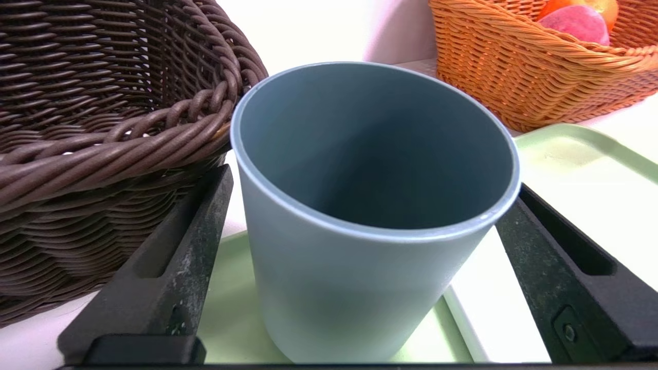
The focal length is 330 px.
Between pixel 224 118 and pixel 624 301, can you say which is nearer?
pixel 624 301

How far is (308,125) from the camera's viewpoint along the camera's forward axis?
0.365 feet

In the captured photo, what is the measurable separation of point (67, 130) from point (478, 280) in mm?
273

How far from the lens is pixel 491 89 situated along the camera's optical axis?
0.947 ft

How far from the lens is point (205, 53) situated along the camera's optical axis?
0.15 meters

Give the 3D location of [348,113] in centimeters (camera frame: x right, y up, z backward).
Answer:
(0.8, 2.4, -11.3)

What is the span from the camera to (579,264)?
80 mm

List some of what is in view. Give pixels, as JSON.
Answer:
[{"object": "blue-grey cup", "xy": [370, 216]}]

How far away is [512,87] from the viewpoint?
0.877ft

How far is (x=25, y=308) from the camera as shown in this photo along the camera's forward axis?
133 mm

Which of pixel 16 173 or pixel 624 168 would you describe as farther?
pixel 624 168

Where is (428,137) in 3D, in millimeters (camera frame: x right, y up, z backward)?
(33, 15, -107)

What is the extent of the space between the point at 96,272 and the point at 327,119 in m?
0.11

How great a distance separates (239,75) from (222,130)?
2.7cm

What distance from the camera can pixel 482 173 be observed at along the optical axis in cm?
9.0

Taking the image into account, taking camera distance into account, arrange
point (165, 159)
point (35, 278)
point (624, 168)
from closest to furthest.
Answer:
point (165, 159), point (35, 278), point (624, 168)

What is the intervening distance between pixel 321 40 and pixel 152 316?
0.958 ft

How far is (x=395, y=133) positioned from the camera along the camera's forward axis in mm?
115
